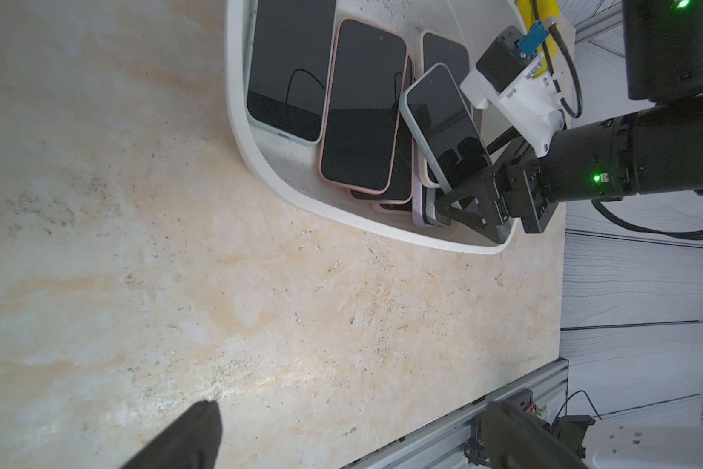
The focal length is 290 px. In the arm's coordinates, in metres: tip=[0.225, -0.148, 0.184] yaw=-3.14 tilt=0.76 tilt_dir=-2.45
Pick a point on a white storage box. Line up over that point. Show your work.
White storage box: at (465, 7)
Going straight down, the gripper lands at: (218, 310)
Gap right in the picture ≈ 0.272 m
Gap up in the picture ≈ 0.315 m
Picture right, in the arm's axes = (cos(yaw), sin(yaw)) = (cos(-3.14), sin(-3.14)) = (-1.000, -0.002)
Picture up, in the arm's axes = (-sin(yaw), cos(yaw)) = (0.002, -1.000)
Move = gap right × picture right + gap up × picture up = 0.272 × (-1.000, -0.002) + 0.315 × (0.002, -1.000) = (-0.271, -0.316) m
New position = tip + move = (0.225, -0.148) + (-0.271, -0.316) = (-0.046, -0.464) m
Distance to move = √((-0.271)² + (-0.316)²) = 0.416 m
Lined up before moving (within 0.02 m)? 0.416 ≥ 0.02, so no
